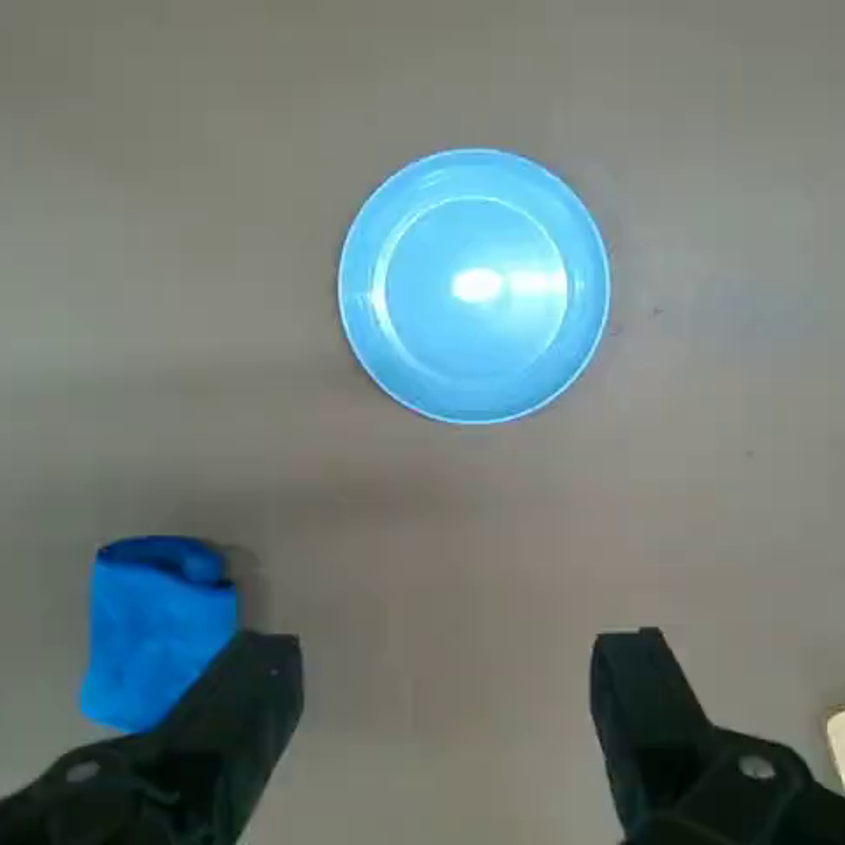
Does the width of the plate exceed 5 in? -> Yes.
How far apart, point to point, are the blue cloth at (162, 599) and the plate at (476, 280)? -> 13.4 in.
